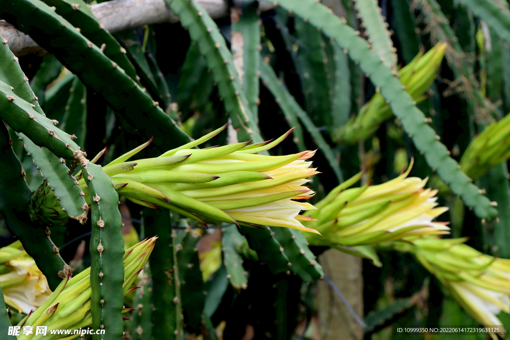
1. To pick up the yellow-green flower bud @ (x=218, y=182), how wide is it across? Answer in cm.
Roughly 8.1 centimeters.
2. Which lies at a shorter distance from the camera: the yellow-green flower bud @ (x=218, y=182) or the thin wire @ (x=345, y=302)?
The yellow-green flower bud.
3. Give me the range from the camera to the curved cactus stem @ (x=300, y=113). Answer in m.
Roughly 0.749 meters.
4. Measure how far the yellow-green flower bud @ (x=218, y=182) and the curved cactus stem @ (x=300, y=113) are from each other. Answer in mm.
Roughly 356 millimeters.
